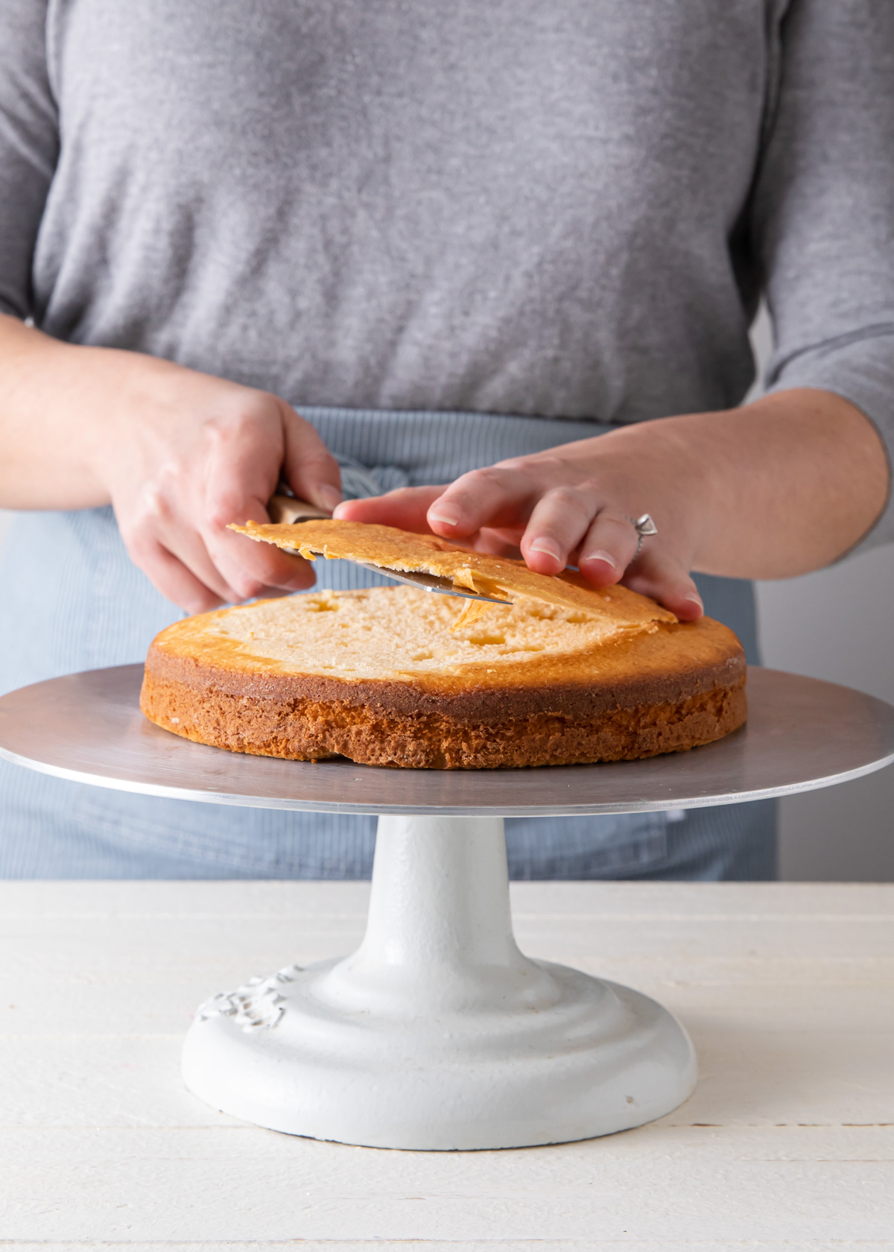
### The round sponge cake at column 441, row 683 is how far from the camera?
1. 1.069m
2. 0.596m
2

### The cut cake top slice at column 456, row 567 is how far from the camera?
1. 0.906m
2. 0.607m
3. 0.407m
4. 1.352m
2

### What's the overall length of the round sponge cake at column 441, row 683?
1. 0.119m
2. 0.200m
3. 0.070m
2

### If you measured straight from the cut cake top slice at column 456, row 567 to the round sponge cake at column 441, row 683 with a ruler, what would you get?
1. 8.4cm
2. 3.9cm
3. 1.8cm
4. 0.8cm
2

